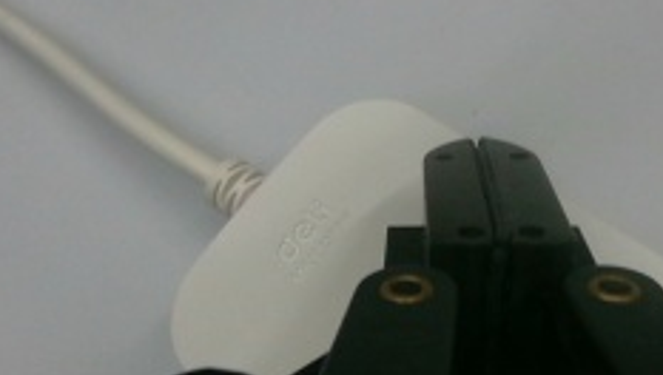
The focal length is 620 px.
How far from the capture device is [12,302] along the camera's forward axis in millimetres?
168

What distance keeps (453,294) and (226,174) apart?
0.260ft

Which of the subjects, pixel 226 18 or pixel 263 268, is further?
pixel 226 18

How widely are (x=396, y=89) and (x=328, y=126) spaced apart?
0.043 m

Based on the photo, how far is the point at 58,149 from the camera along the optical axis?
0.186 metres

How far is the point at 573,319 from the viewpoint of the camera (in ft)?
0.225

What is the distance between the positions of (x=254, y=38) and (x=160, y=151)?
0.047 m

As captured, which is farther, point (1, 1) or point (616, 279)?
point (1, 1)

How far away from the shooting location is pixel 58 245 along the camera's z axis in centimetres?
17.2

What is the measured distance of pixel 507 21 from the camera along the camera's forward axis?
16.8cm

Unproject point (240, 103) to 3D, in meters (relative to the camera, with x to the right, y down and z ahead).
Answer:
(-0.024, -0.023, 0.178)

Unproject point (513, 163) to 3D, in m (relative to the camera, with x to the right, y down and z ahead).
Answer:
(0.031, -0.004, 0.103)

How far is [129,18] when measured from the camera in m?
0.202

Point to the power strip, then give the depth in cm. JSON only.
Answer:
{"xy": [285, 257], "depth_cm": 12.0}

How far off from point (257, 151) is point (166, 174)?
25 mm

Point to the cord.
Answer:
(44, 52)

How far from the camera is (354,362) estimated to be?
63mm

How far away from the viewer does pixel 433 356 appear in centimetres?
6.3

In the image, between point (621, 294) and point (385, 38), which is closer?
point (621, 294)
